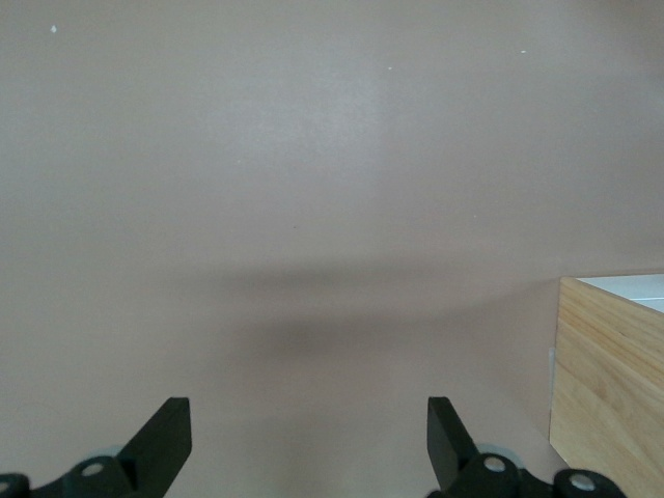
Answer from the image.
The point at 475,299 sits 55.2 cm from the camera.
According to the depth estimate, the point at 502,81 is 49.9 cm from the camera.
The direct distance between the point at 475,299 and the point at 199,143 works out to 41.7 cm.
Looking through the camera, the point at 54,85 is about 48.2 cm away.
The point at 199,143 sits 50.1 cm from the camera.
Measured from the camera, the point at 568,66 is 49.8 cm away.
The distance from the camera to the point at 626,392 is 44.1 cm.
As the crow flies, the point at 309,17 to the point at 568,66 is 32.6 cm.
